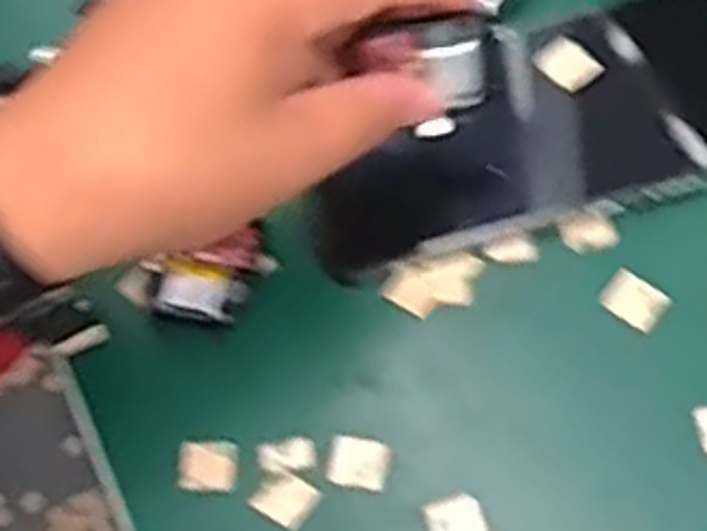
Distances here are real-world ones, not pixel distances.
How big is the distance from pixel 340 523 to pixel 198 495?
0.048 metres

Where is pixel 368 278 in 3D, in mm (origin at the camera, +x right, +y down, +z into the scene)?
(5, 4, 445)

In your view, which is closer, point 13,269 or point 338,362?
point 13,269

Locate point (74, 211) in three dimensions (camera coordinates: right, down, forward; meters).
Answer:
(-0.073, -0.014, 0.342)

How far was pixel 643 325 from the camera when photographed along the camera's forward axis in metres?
0.430

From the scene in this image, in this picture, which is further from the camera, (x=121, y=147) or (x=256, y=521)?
(x=256, y=521)

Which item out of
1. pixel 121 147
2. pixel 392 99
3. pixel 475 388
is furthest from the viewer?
pixel 475 388

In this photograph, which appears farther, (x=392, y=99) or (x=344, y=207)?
(x=344, y=207)

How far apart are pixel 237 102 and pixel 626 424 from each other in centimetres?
16.8

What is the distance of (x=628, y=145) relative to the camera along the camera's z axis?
0.449 m

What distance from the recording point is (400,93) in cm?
39.2

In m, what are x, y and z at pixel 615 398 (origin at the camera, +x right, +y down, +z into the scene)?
(0.086, 0.044, 0.420)

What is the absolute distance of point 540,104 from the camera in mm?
453

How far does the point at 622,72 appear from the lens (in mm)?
452

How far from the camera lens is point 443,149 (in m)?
0.450

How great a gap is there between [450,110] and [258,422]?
0.122 m

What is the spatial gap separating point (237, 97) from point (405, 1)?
6.1cm

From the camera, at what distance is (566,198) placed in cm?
44.7

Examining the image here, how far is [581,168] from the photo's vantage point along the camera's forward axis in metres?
0.449

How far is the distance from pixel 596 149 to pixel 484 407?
0.100m

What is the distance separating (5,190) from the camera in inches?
13.57

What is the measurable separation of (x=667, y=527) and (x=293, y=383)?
0.431 ft

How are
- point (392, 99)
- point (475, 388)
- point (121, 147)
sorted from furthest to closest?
point (475, 388)
point (392, 99)
point (121, 147)
